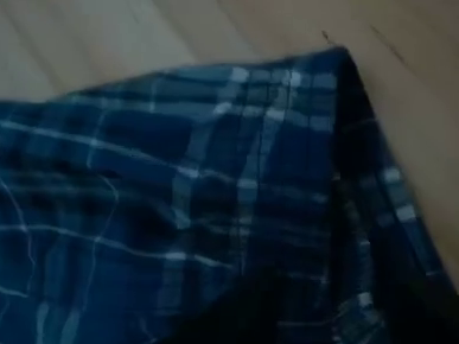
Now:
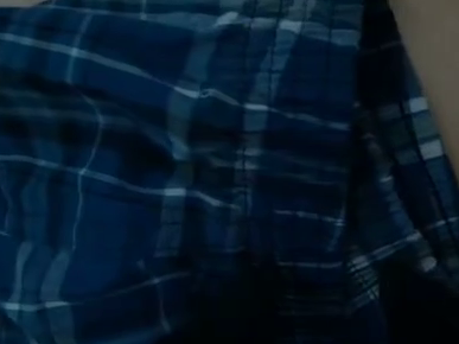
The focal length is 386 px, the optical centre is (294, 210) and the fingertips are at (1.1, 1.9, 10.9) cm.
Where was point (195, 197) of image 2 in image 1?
[194, 260]
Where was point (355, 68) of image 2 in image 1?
[330, 149]
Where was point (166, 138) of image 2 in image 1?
[171, 211]
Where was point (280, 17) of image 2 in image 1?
[267, 106]
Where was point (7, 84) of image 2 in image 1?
[38, 168]
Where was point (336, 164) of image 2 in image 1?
[319, 229]
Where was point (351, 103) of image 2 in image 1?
[330, 178]
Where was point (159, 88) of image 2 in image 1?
[164, 170]
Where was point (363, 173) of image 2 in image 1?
[343, 239]
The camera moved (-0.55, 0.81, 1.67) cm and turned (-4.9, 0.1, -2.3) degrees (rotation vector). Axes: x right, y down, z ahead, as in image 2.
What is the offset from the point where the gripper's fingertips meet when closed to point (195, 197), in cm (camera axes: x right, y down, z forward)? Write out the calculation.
Match in image 1: (194, 260)
Lens distortion: small
With the camera's turn undone = (194, 260) rotated by (4.9, -0.1, 2.3) degrees = (193, 223)
Shift in y = 223 - 197 = 26 px
Pixels from centre = 223 - 210 = 13 px
Depth = (focal length · move down - pixels from centre · move ahead) / shift = (386 · 0.81 - 13 · 1.67) / 26 = (312.66 - 21.71) / 26 = 290.95 / 26 = 11.2 cm
Right of the camera = (x - centre x) · depth / focal length = (195 - 294) · 11.2 / 386 = -2.9 cm
Down from the camera = (y - centre y) · depth / focal length = (197 - 210) · 11.2 / 386 = -0.4 cm
From the fingertips = (right, down, depth) - fingertips = (-2.9, -0.4, 11.2) - (1.1, 1.9, 10.9) = (-4.0, -2.3, 0.3) cm
Between the fingers? no
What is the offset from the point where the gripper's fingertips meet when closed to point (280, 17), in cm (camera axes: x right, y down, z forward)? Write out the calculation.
Match in image 1: (267, 106)
Lens distortion: small
With the camera's turn undone = (267, 106) rotated by (4.9, -0.1, 2.3) degrees = (271, 69)
Shift in y = 69 - 17 = 52 px
Pixels from centre = 69 - 210 = -141 px
Depth = (focal length · move down - pixels from centre · move ahead) / shift = (386 · 0.81 - (-141) · 1.67) / 52 = (312.66 - (-235.47)) / 52 = 548.13 / 52 = 10.5 cm
Right of the camera = (x - centre x) · depth / focal length = (280 - 294) · 10.5 / 386 = -0.4 cm
Down from the camera = (y - centre y) · depth / focal length = (17 - 210) · 10.5 / 386 = -5.2 cm
From the fingertips = (right, down, depth) - fingertips = (-0.4, -5.2, 10.5) - (1.1, 1.9, 10.9) = (-1.5, -7.1, -0.4) cm
Between the fingers? no
